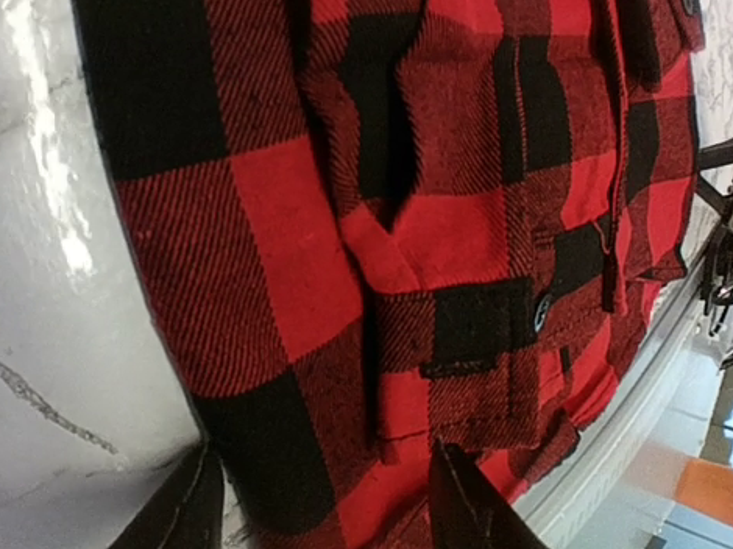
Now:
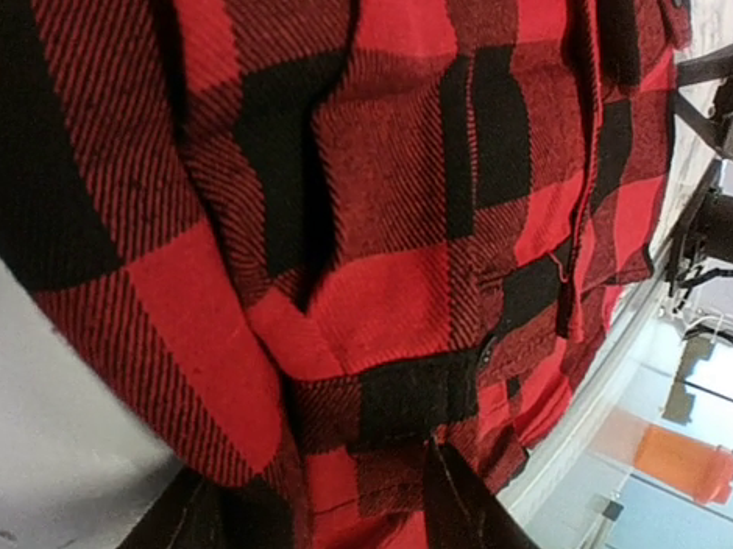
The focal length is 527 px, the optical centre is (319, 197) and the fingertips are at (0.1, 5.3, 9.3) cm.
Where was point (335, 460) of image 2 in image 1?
[409, 383]
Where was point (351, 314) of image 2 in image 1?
[426, 241]
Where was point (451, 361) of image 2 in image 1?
[511, 288]
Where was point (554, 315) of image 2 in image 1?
[600, 289]
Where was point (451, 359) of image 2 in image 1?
[511, 286]
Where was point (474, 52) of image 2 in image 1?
[518, 37]
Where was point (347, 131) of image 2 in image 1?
[422, 86]
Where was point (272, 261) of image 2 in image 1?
[362, 183]
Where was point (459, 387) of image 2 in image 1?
[519, 314]
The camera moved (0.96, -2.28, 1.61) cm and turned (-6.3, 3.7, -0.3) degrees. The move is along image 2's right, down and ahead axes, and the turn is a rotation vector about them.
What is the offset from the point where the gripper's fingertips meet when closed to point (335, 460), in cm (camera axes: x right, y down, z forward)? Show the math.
Same point in image 1: (409, 383)
Lens distortion: too large to triangulate
Depth by eye: about 9.1 cm
Right of the camera: about 0.3 cm
Down from the camera: about 4.9 cm
Offset = (right, down, depth) - fingertips = (0.3, 4.9, 9.1) - (0.1, 5.3, 9.3) = (0.2, -0.4, -0.2) cm
Would the fingertips close on that exact spot? yes
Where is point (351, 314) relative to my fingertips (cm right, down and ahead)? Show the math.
Same point in image 1: (426, 241)
Lens distortion: small
With the camera's turn undone = (426, 241) rotated by (6.3, -3.7, 0.3) degrees = (391, 183)
Parallax in y = 183 - 314 = -131 px
Pixels from centre = 183 - 197 = -14 px
Depth = (focal length * move down - pixels from centre * move ahead) / parallax = (527 * (-2.28) - (-14) * 1.61) / (-131) = (-1201.56 - (-22.54)) / (-131) = -1179.02 / (-131) = 9.0 cm
Right of the camera = (x - centre x) * depth / focal length = (351 - 319) * 9.0 / 527 = 0.5 cm
Down from the camera = (y - centre y) * depth / focal length = (314 - 197) * 9.0 / 527 = 2.0 cm
Offset = (right, down, depth) - fingertips = (0.5, 2.0, 9.0) - (0.1, 5.3, 9.3) = (0.4, -3.3, -0.3) cm
Would the fingertips close on that exact spot? no
